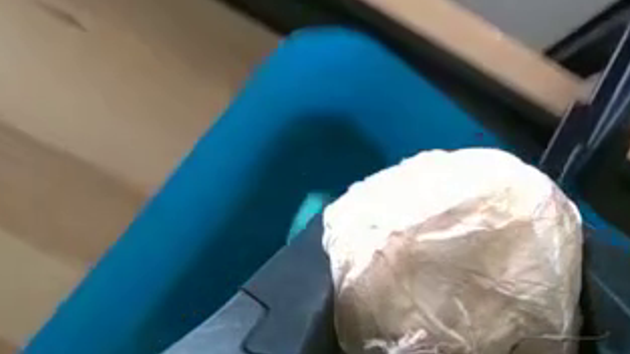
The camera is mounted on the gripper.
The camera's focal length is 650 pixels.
So how much further back is the spot at (604,111) than the garlic at (451,290), then?
(A) 7 in
(B) 3 in
(C) 12 in
(D) 5 in
D
Depth ordering question: the spot at (47,137) in front of the spot at (353,204) relative to the camera?
(A) Yes
(B) No
B
How far away does the spot at (5,47) sit from the point where this was shot?
(A) 9 in
(B) 13 in
A
As seen in the photo, which lies farther from the camera: the spot at (423,149) or the spot at (216,33)?
(A) the spot at (423,149)
(B) the spot at (216,33)
B
How far does the camera sit from the spot at (105,320)?
(A) 12 in
(B) 6 in
(C) 25 in
(D) 3 in
B
distance the spot at (604,111) and the garlic at (451,290)
(A) 6 in
(B) 8 in
A
Roughly how far is the spot at (105,320) from the spot at (47,137) in the actual scene?
(A) 2 in
(B) 3 in
B
How far do you reckon the spot at (5,47) is from the spot at (353,204)?
(A) 29 in
(B) 7 in
(C) 3 in
(D) 14 in
B
